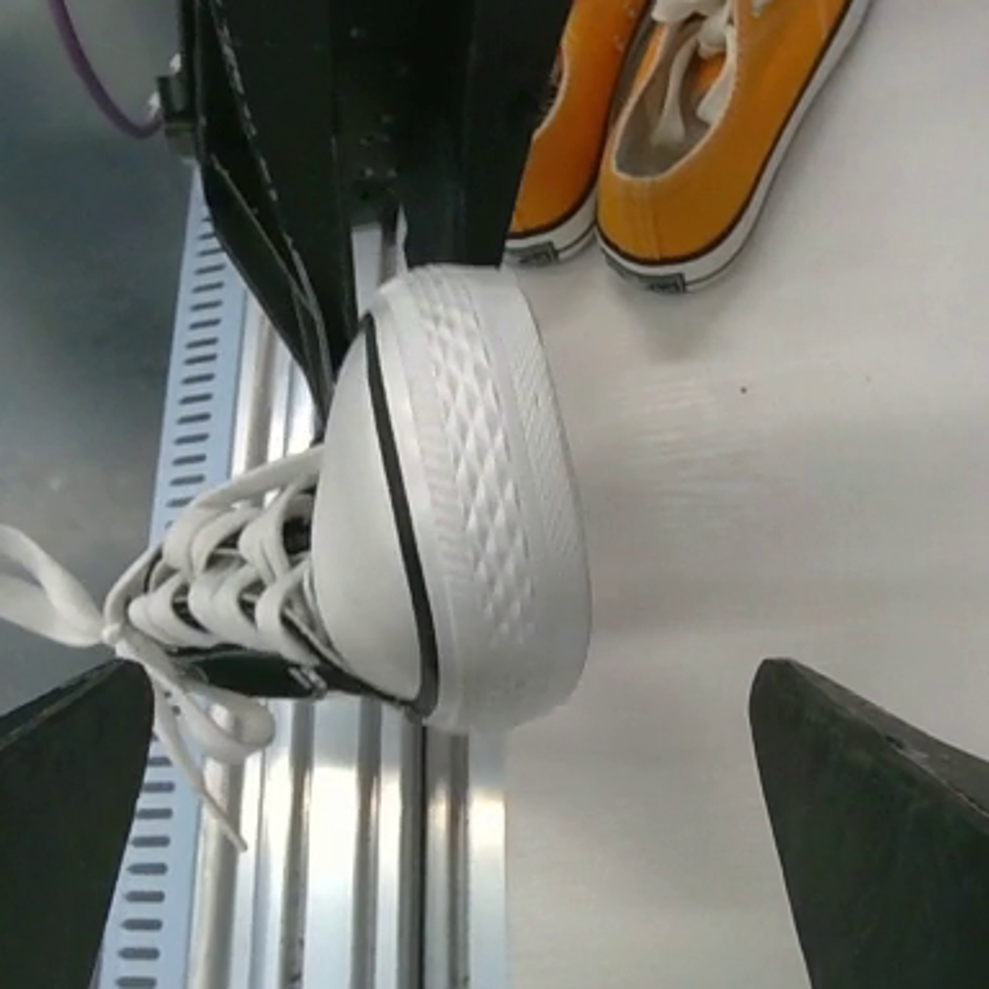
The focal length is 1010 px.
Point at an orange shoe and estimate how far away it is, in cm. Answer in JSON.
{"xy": [758, 19], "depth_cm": 40.7}
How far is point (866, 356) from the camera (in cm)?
41.2
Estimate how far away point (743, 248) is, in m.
0.440
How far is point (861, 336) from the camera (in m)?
0.416
